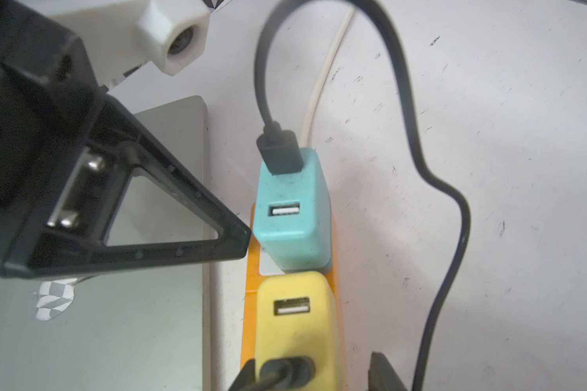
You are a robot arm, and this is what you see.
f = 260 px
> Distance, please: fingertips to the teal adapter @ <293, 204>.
5.6 centimetres
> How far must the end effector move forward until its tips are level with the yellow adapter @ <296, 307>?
0.8 centimetres
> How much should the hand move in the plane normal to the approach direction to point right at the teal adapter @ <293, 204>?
Right 0.2 centimetres and up 4.5 centimetres
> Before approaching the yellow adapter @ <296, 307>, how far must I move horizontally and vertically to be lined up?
Right 0.2 centimetres and up 1.9 centimetres
